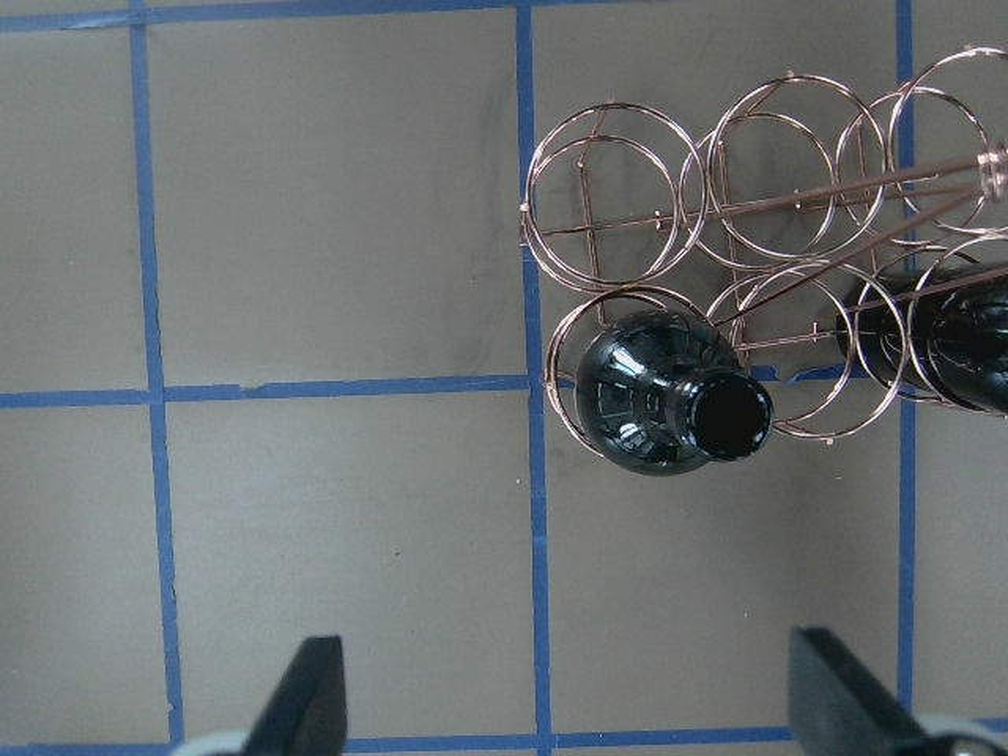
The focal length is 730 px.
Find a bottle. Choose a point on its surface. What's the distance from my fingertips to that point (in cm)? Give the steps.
Where the fingertips would meet: pixel (562, 646), depth ≈ 16.0 cm
Bottle: pixel (667, 400), depth ≈ 24.3 cm
Forward = object depth − fingertip depth = 24.3 − 16.0 = 8.3 cm
Right of the fingertips ≈ 4.0 cm
Down from the fingertips ≈ -5.1 cm
Straight-line distance = √(forward² + right² + down²) = √(8.3² + 4.0² + (-5.1)²) = 10.5 cm
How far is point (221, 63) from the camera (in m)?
0.456
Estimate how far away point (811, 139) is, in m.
0.428
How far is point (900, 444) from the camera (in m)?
0.467
